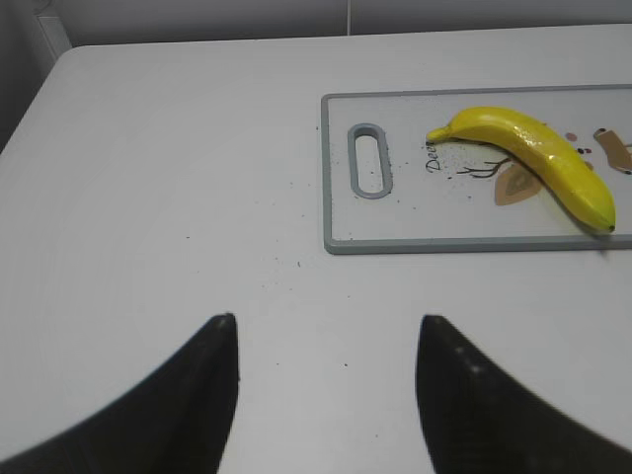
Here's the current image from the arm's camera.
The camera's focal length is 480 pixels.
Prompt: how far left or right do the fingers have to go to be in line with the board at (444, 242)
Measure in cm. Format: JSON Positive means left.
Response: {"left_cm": -10.5}

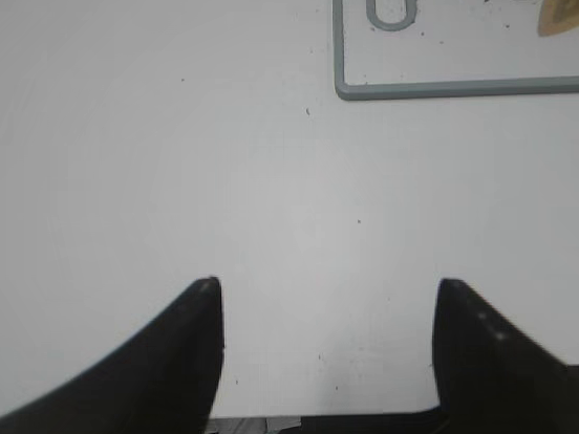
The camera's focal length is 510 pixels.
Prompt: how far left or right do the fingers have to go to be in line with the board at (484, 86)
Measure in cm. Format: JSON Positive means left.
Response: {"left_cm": -12.0}

